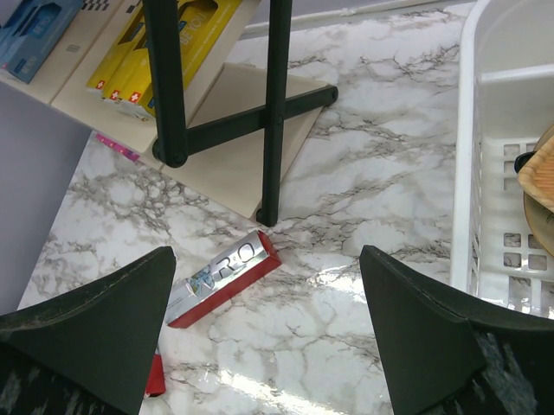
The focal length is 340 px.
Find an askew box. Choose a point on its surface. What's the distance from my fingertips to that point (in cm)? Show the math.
Where the fingertips would meet: pixel (265, 254), depth: about 14.9 cm
Askew box: pixel (251, 258), depth: about 45.8 cm
Forward = object depth - fingertip depth = 45.8 - 14.9 = 30.9 cm
Right of the fingertips: about -3.1 cm
Down from the fingertips: about 4.7 cm
Distance = sqrt(forward^2 + right^2 + down^2) = sqrt(30.9^2 + (-3.1)^2 + 4.7^2) = 31.4 cm
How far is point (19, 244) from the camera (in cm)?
74.3
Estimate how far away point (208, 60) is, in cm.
33.8
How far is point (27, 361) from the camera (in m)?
0.063
